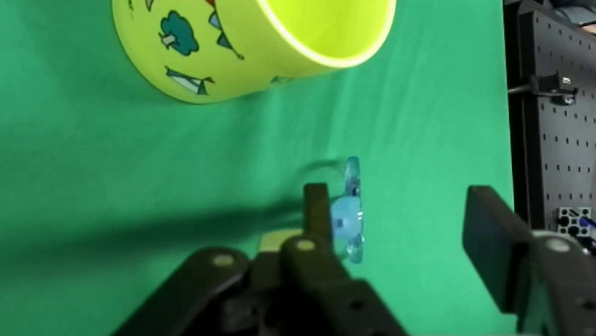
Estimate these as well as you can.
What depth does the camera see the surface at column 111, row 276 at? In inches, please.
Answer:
9.2 in
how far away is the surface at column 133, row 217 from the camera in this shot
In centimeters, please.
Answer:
24.2 cm
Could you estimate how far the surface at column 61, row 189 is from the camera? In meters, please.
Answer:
0.221 m
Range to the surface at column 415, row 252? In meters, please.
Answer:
0.388 m
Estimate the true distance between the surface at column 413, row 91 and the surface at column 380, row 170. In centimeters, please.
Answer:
7.4 cm
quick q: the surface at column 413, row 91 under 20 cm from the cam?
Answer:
no
